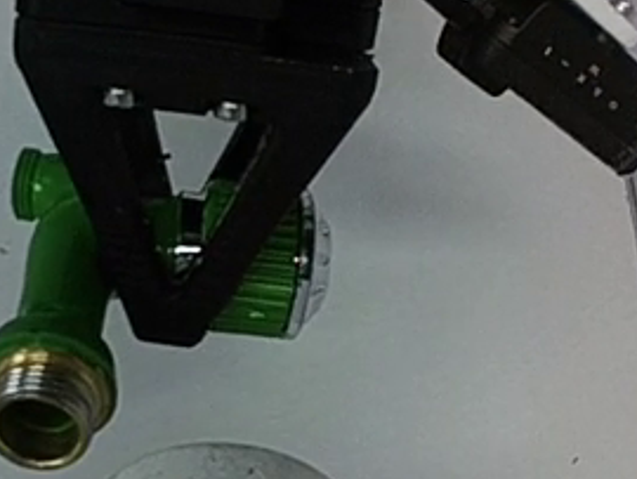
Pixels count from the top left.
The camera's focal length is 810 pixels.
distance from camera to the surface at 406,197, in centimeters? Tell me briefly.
The camera is separated from the surface at 406,197 by 43 centimeters.
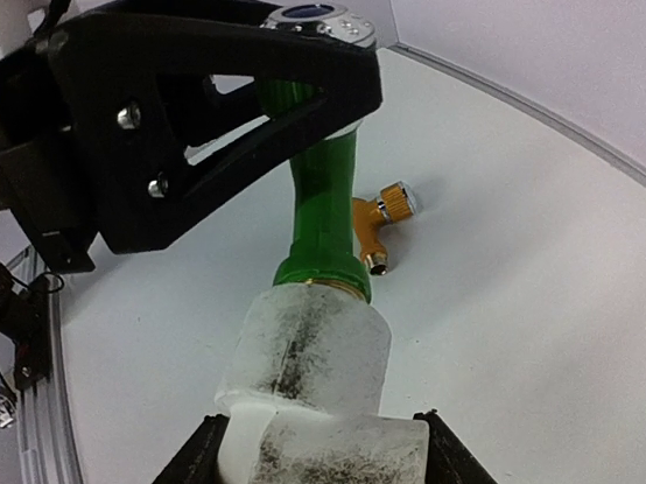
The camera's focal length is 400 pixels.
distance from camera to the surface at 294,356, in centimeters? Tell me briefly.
The camera is separated from the surface at 294,356 by 8 centimeters.
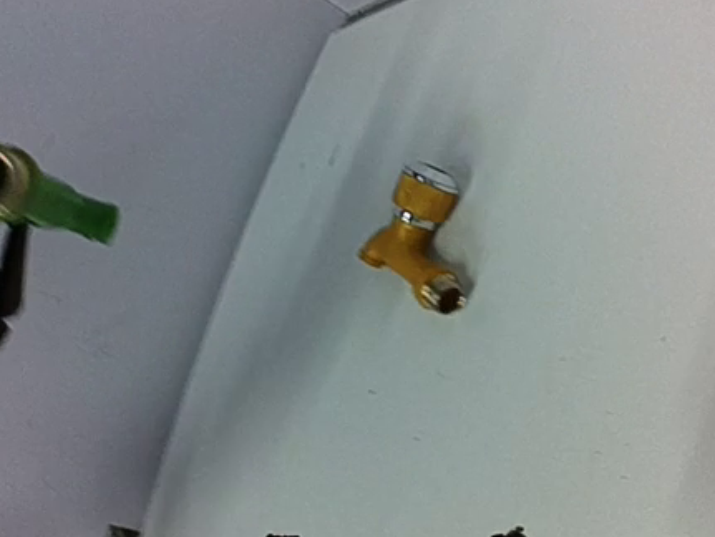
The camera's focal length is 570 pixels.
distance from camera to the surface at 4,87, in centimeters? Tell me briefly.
The camera is separated from the surface at 4,87 by 53 centimeters.
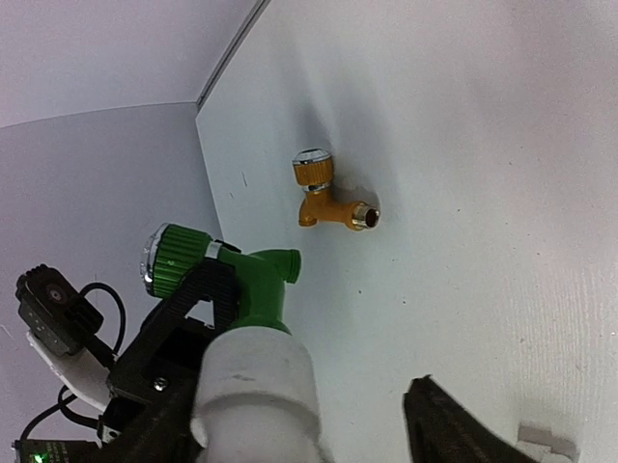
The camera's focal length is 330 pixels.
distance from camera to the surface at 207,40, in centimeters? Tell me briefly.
The camera is separated from the surface at 207,40 by 47 centimeters.
